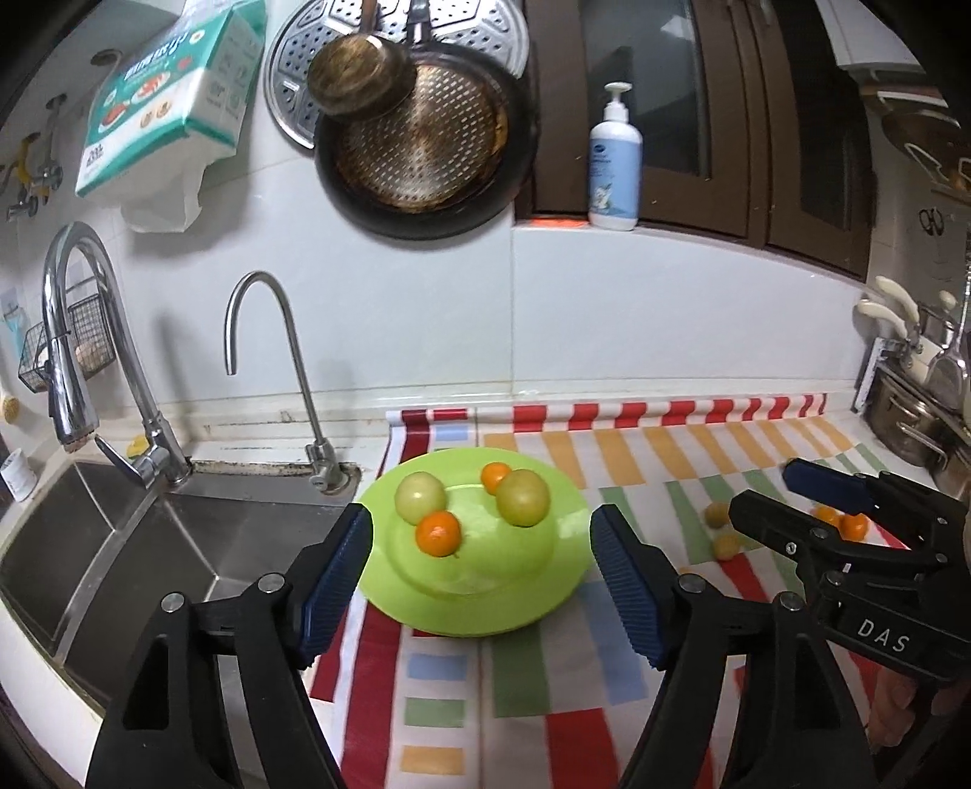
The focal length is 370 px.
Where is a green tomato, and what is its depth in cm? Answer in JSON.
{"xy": [419, 494], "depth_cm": 32.3}
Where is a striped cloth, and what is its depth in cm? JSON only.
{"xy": [541, 705], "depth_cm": 19.0}
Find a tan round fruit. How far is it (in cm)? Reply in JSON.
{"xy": [521, 494], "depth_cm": 31.6}
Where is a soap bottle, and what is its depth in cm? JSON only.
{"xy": [615, 141], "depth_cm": 31.3}
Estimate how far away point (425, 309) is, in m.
0.412
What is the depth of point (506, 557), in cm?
30.3
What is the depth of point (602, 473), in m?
0.399
